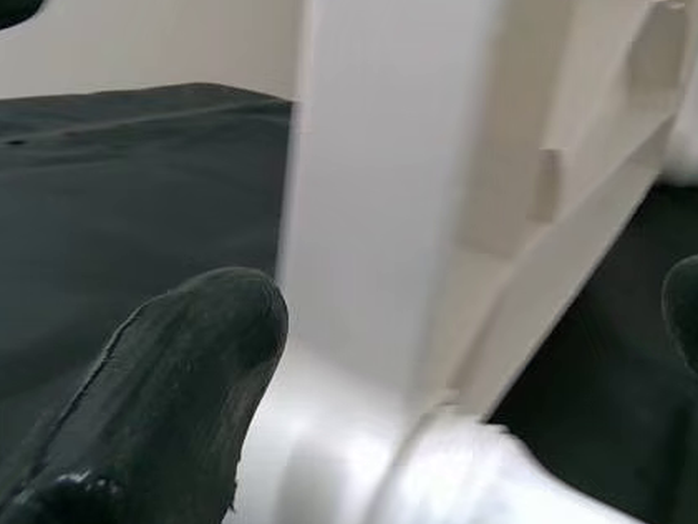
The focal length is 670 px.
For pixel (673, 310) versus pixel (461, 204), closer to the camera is pixel (673, 310).
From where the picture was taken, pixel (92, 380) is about 0.070 meters away.
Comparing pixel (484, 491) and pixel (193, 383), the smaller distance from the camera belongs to pixel (193, 383).
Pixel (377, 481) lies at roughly 0.144 meters from the camera.
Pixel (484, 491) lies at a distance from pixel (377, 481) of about 0.023 meters.
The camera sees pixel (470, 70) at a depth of 0.130 meters.
